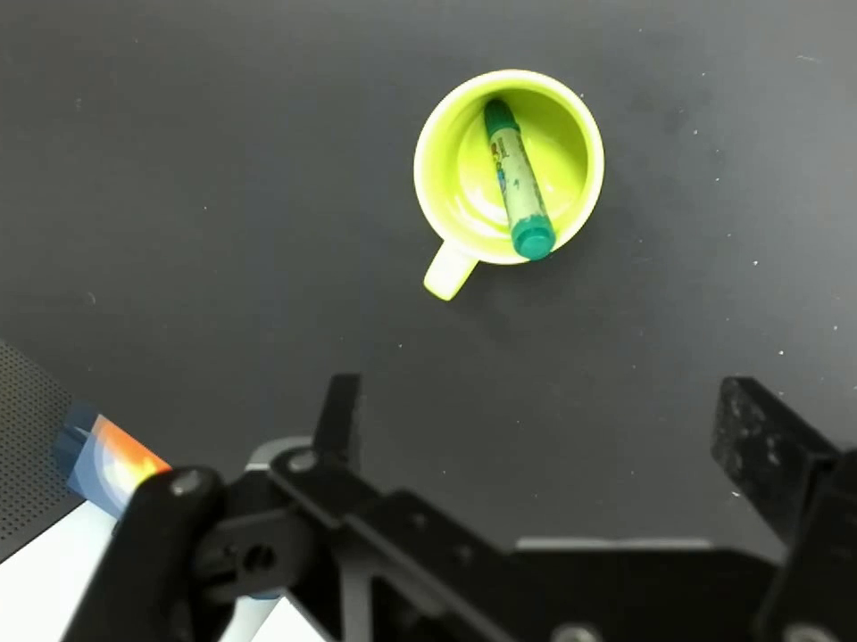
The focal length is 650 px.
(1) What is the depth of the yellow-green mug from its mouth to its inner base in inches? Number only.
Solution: 3.6
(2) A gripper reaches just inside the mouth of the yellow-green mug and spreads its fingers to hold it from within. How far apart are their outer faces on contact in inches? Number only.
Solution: 3.1
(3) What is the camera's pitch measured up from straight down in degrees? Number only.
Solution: 19
